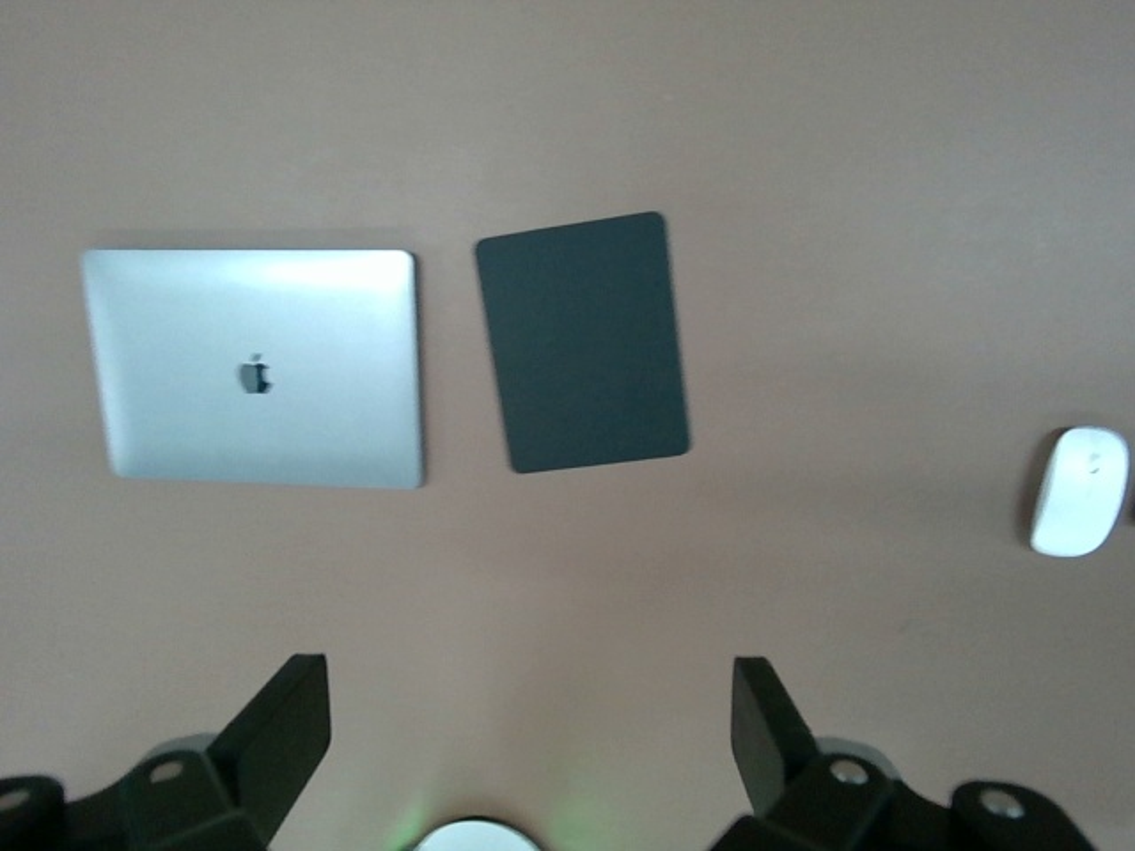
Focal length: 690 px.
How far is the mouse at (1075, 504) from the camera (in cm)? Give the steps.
Actual size ≈ 11.7 cm
Edges: (1055, 558), (1106, 427)
Size in the image = √((1106 − 1055)² + (558 − 427)²) = 141 px
Distance from the camera = focal length × actual size / size in the image = 690 × 11.7 / 141 = 57.3 cm
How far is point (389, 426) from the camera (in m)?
0.62
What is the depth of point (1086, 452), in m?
0.56
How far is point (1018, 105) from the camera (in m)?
0.53
